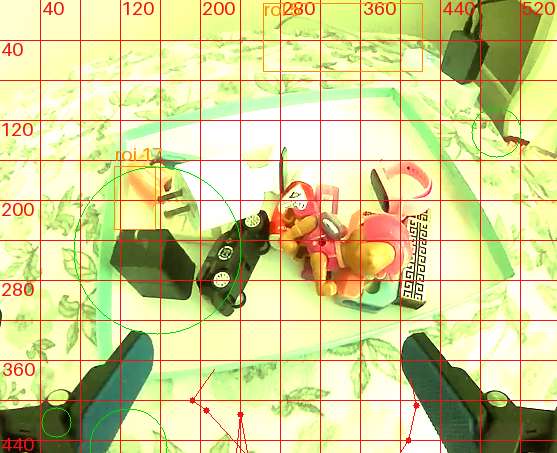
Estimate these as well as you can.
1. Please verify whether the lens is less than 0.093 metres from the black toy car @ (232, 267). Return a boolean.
False
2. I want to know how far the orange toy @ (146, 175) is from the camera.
It's 0.242 metres away.
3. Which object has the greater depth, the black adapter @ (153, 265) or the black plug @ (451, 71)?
I'd go with the black plug.
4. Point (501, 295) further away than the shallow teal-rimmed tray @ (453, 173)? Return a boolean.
False
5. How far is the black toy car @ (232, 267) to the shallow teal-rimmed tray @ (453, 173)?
Roughly 0.202 metres in a straight line.
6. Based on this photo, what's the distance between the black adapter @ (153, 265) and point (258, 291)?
I get 0.075 metres.
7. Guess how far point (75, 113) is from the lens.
Point (75, 113) sits about 0.359 metres away.
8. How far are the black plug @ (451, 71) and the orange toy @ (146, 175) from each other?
I get 0.380 metres.
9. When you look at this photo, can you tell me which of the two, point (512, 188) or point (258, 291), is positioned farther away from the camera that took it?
Point (512, 188) is further away.
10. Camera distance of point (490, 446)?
I'd estimate 0.043 metres.
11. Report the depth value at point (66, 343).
0.187 metres.
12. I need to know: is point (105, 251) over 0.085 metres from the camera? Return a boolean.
True
